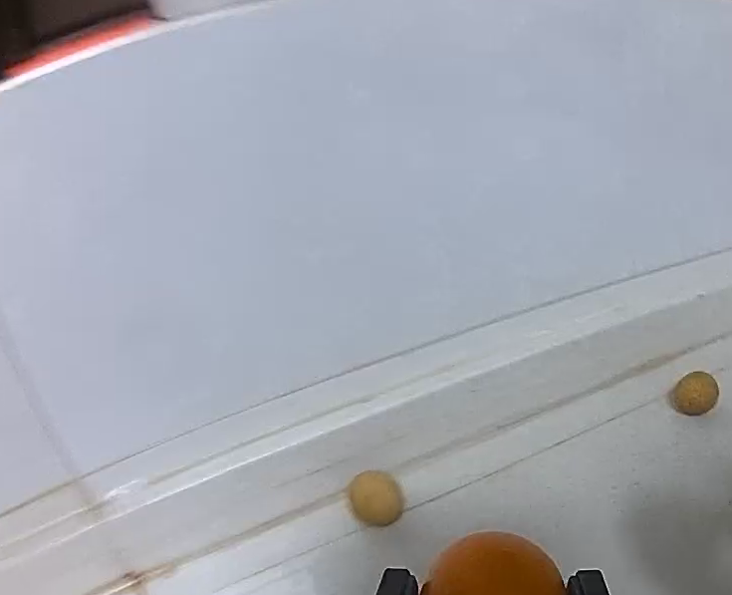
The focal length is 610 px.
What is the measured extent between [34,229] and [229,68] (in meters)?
0.100

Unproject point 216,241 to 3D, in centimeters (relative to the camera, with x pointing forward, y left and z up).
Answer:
(26.2, 6.5, 2.6)

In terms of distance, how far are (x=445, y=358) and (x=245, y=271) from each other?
12.1 centimetres

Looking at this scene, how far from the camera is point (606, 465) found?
0.300m

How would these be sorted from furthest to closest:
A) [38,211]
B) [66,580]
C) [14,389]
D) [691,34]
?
[691,34] → [66,580] → [14,389] → [38,211]

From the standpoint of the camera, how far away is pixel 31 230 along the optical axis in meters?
0.228

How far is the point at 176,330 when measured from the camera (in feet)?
0.885

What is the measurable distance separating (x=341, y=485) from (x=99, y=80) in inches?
9.11

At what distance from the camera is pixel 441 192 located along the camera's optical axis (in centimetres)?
29.1

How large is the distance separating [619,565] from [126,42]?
1.012 ft

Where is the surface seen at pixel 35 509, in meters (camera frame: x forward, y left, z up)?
(0.268, 0.174, -0.095)

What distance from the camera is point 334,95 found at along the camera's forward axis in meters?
0.255

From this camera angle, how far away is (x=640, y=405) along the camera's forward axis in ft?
1.117

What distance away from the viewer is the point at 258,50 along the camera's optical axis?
0.236 meters

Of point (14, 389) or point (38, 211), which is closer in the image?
point (38, 211)

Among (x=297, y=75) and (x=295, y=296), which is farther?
(x=295, y=296)

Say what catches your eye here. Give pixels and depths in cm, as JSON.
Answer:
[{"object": "white backsplash", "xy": [399, 174], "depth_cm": 28.0}]

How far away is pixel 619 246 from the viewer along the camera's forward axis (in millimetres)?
345
